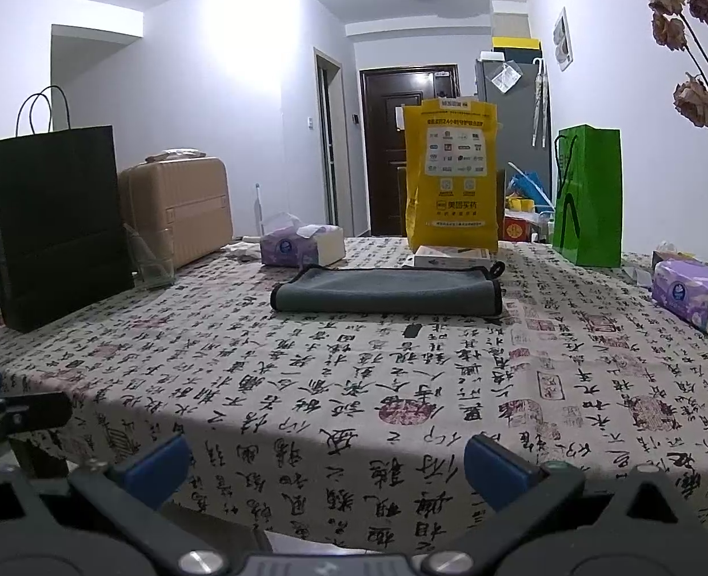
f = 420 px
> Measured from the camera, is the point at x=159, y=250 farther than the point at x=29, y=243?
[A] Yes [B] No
[A] Yes
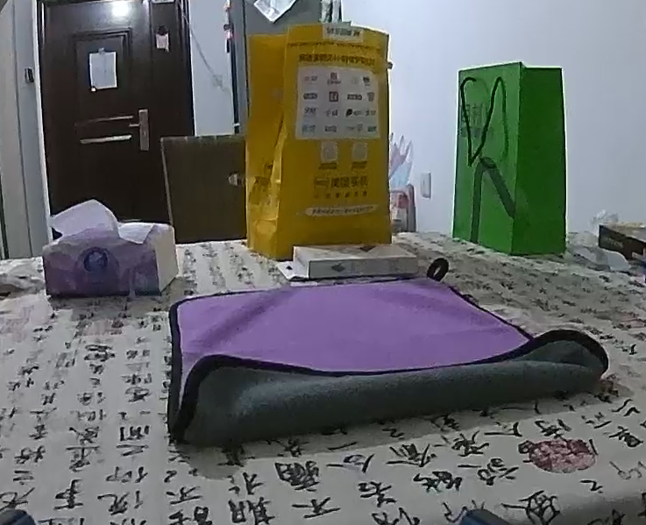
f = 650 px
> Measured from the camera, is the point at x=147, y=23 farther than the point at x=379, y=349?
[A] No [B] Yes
[B] Yes
